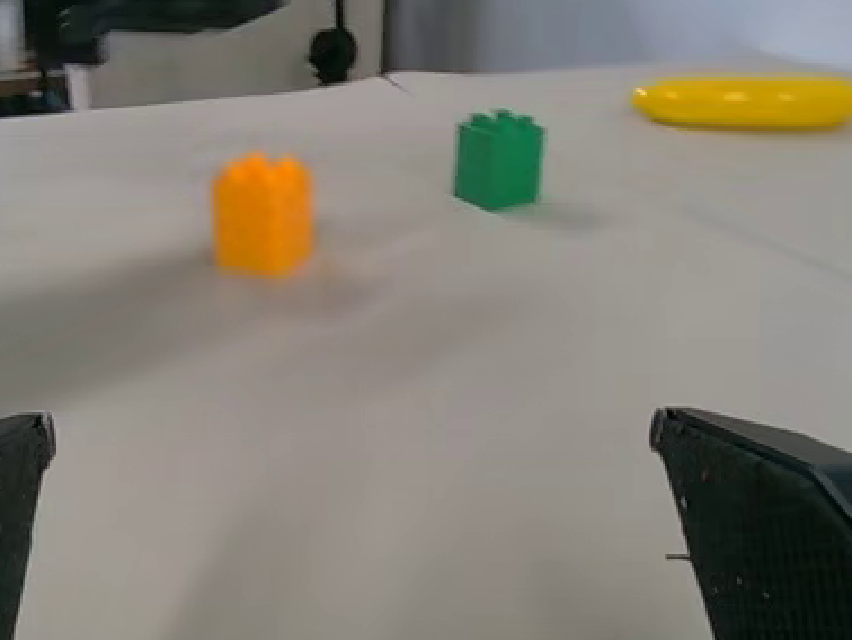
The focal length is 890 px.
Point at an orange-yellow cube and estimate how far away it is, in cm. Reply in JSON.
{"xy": [264, 199], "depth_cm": 35.0}
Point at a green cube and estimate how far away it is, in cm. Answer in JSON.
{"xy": [499, 147], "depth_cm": 42.4}
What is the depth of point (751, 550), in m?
0.08
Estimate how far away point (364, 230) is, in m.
0.41
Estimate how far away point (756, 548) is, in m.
0.08
